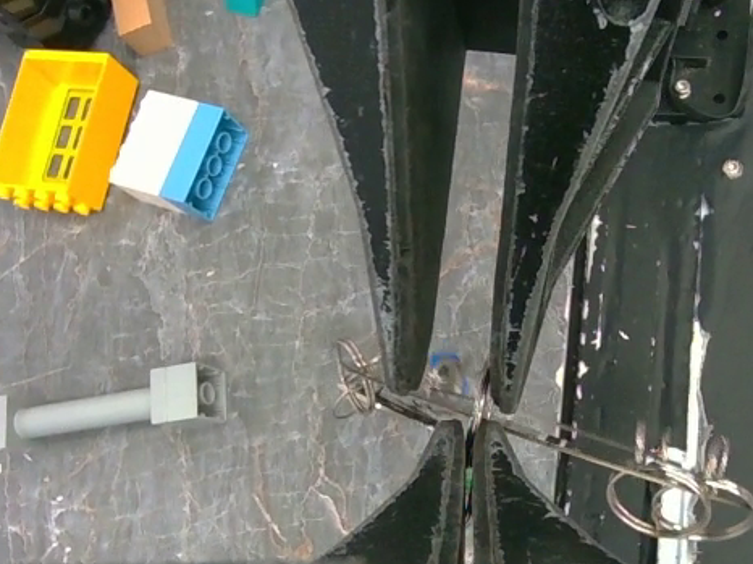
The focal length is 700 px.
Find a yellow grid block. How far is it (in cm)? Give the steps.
Location: (62, 133)
Edge pixels: (39, 208), (85, 52)
Apparent size = √((85 - 39)² + (208 - 52)²) = 163 px
True size ≈ 10.6 cm
Distance = focal length × true size / apparent size = 700 × 10.6 / 163 = 45.5 cm
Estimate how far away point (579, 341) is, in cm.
38.4
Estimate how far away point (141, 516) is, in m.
0.411
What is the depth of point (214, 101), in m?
0.461
